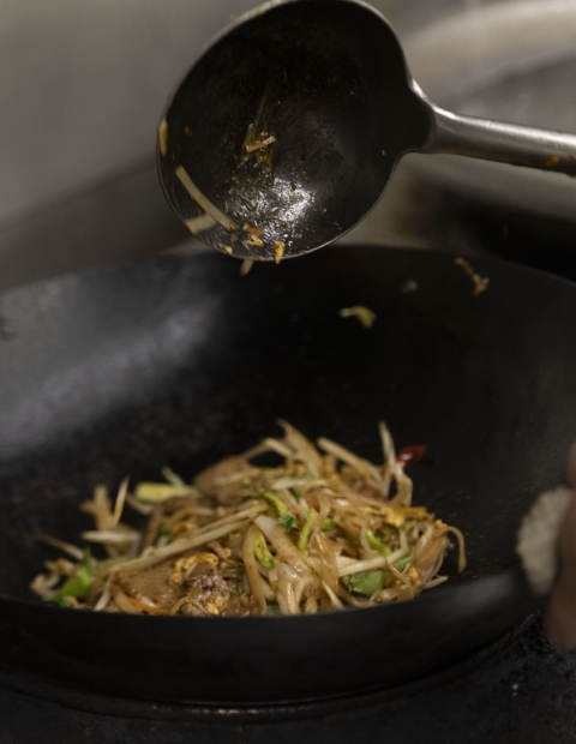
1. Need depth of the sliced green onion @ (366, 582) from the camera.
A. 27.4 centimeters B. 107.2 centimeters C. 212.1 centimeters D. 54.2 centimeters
D. 54.2 centimeters
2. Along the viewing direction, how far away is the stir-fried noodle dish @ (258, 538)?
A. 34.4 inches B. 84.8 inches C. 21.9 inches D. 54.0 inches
C. 21.9 inches
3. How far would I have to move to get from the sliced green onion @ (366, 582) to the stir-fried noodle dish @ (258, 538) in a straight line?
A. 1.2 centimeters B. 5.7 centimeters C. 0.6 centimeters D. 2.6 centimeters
B. 5.7 centimeters
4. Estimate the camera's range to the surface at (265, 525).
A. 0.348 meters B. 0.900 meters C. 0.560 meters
C. 0.560 meters
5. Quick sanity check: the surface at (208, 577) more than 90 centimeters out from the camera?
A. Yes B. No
B. No
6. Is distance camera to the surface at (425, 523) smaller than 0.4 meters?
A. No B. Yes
A. No
